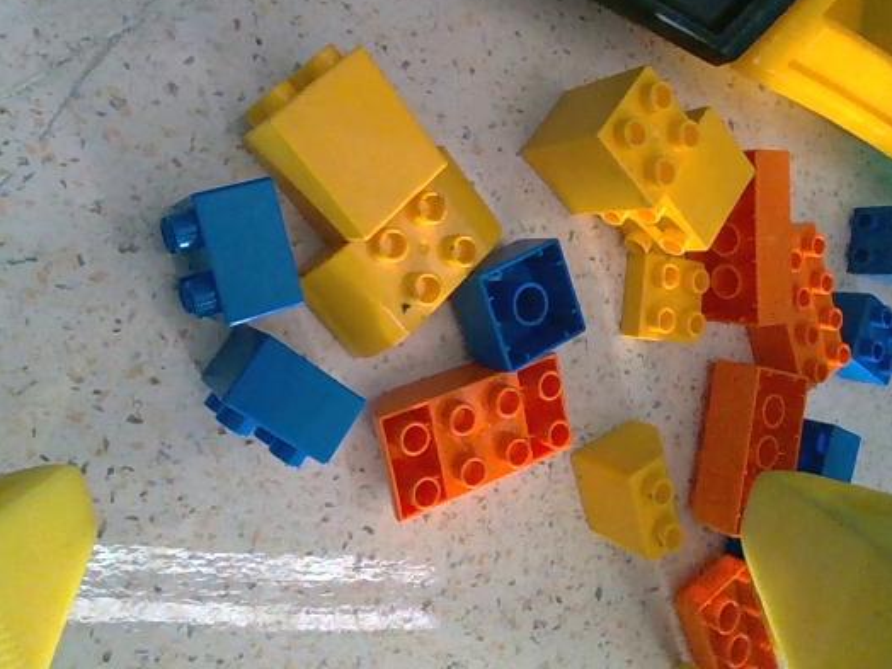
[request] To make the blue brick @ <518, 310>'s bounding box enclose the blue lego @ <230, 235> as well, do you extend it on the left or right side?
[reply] left
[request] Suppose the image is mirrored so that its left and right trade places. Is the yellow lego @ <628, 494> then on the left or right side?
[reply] left
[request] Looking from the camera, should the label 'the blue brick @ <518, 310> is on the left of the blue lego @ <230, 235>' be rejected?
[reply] yes
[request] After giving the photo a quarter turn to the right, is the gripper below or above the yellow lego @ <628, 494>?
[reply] above
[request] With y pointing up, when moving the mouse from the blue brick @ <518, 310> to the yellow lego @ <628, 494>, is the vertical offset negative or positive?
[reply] negative
